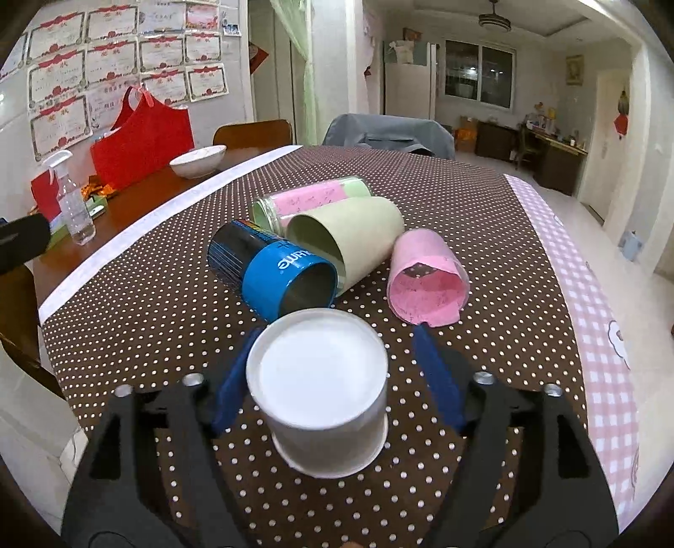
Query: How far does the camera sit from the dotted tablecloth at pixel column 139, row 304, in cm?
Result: 23.0 centimetres
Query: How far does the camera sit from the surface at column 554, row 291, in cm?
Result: 22.6 centimetres
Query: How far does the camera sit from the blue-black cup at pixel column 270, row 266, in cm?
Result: 18.1 centimetres
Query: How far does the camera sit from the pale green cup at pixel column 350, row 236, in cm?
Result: 20.6 centimetres
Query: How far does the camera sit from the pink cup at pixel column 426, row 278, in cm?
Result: 24.6 centimetres
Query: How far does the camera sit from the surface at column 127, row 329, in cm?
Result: 19.8 centimetres
